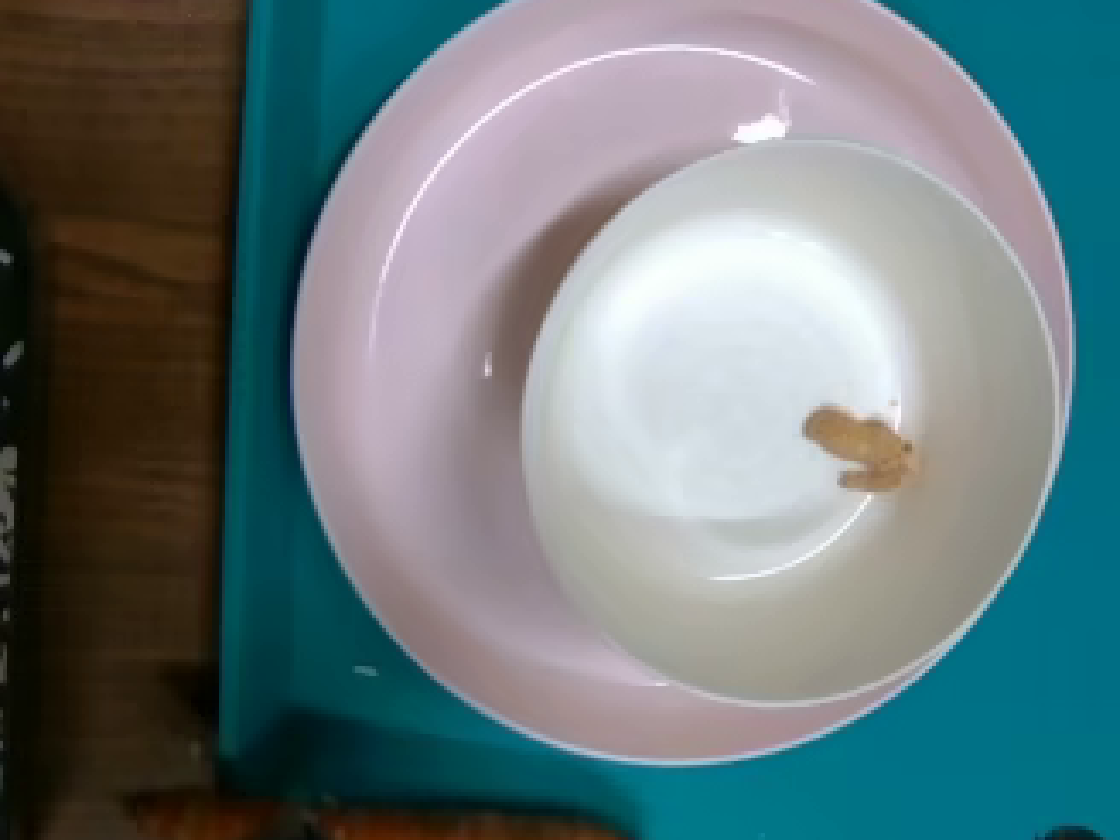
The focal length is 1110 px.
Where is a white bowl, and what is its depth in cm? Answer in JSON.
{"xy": [800, 285], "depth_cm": 27.1}
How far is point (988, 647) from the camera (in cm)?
31.1
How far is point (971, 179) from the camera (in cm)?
26.8
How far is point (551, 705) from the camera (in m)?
0.26
